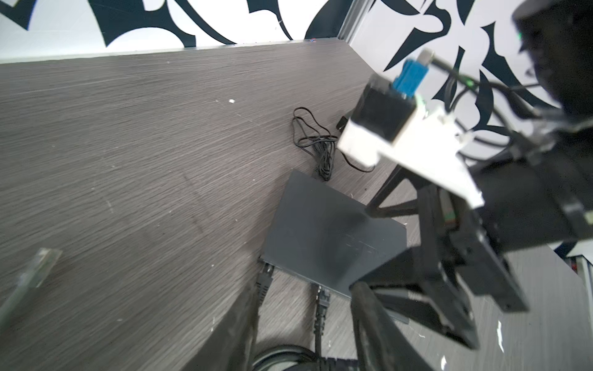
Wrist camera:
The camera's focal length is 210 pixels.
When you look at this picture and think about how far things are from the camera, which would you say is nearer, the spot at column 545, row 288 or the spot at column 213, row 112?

the spot at column 213, row 112

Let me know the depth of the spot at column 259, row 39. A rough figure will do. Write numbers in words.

forty-three centimetres

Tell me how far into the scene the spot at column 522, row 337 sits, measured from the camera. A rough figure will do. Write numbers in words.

twenty-eight centimetres

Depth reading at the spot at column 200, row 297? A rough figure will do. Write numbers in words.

seventeen centimetres

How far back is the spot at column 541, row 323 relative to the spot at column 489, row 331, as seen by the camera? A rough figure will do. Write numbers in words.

four centimetres

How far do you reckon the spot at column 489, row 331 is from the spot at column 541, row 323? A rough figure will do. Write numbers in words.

twelve centimetres

